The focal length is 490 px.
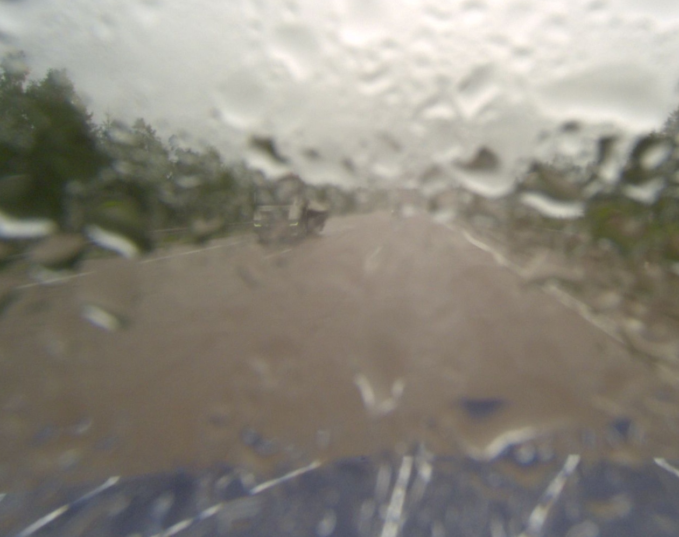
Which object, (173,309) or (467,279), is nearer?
(173,309)

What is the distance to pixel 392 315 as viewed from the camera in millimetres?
7494

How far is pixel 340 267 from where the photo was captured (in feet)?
45.6

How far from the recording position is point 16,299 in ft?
36.8

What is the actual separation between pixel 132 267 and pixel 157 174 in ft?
122

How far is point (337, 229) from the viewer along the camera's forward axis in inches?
1296

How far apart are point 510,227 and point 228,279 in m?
10.5

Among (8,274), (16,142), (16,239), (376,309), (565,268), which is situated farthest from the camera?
(16,239)

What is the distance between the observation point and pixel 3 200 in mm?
35699

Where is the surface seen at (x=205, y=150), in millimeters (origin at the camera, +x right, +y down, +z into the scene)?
(-16601, -15453, 64965)

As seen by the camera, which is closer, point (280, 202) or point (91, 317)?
point (91, 317)

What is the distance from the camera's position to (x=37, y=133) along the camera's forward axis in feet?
136

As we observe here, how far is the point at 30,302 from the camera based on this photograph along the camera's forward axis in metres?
10.9

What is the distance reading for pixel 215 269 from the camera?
1483 centimetres

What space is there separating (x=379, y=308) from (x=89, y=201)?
137 ft

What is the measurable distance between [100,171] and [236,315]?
4241 centimetres

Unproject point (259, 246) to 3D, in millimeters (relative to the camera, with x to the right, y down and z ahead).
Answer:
(-3292, -1054, 22403)

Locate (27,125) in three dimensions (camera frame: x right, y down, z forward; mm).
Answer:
(-23121, -11034, 39961)

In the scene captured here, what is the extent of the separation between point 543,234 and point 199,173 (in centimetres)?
5736

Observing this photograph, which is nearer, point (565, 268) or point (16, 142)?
point (565, 268)

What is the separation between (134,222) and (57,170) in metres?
7.15

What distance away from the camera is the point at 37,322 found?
863 centimetres

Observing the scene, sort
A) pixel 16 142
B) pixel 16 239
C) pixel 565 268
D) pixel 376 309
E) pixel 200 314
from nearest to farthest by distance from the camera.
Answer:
pixel 376 309 < pixel 200 314 < pixel 565 268 < pixel 16 142 < pixel 16 239
